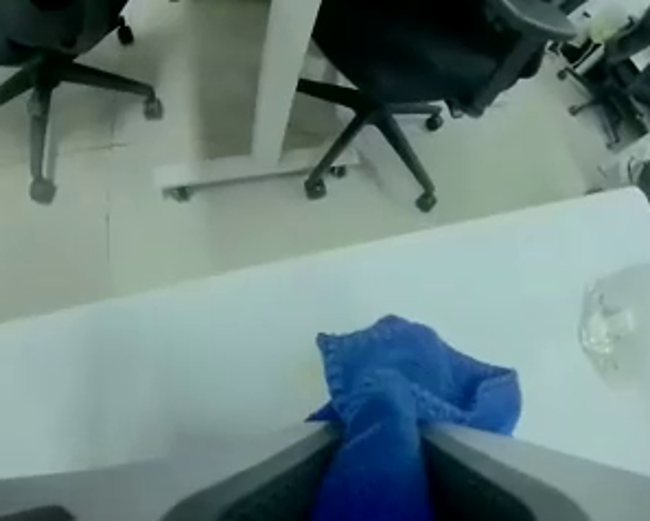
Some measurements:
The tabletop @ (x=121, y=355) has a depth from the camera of 0.101 m.
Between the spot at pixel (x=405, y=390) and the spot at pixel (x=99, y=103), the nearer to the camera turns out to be the spot at pixel (x=405, y=390).
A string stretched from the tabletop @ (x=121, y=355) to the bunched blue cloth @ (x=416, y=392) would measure 0.096 m.
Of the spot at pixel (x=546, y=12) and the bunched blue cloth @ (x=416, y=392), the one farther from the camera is the spot at pixel (x=546, y=12).
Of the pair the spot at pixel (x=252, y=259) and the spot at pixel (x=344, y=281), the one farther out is the spot at pixel (x=252, y=259).
